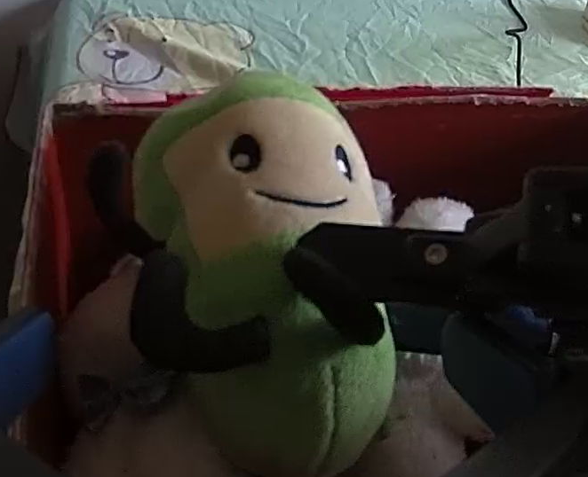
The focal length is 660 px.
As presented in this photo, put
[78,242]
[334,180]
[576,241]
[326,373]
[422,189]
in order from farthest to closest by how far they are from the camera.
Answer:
1. [422,189]
2. [78,242]
3. [334,180]
4. [326,373]
5. [576,241]

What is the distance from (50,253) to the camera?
21.8cm

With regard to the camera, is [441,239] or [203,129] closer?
[441,239]

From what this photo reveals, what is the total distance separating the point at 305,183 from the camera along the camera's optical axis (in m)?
0.181

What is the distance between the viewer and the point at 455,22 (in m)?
0.622

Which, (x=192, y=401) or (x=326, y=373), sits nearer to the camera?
(x=326, y=373)

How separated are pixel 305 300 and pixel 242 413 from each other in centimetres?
3.6

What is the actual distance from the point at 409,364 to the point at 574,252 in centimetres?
10.5

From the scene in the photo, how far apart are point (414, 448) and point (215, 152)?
103 mm

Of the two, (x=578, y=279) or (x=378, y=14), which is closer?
(x=578, y=279)

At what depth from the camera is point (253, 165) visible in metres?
0.186

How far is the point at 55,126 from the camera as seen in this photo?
9.63 inches

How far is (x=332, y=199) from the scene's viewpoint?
0.182m

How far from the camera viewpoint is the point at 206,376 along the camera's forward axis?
17.7 centimetres

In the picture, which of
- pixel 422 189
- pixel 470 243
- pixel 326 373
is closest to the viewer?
pixel 470 243

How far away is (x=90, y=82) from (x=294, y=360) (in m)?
0.380

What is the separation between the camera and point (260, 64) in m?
0.519

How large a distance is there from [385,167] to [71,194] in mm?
141

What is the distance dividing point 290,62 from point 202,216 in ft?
1.236

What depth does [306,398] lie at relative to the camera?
0.164 metres

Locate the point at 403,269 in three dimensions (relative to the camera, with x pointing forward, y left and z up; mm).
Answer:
(142, -24, -7)

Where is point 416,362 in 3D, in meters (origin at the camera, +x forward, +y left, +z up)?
(0.208, -0.039, -0.040)

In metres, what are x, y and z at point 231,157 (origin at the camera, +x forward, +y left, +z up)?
(0.188, 0.018, 0.023)
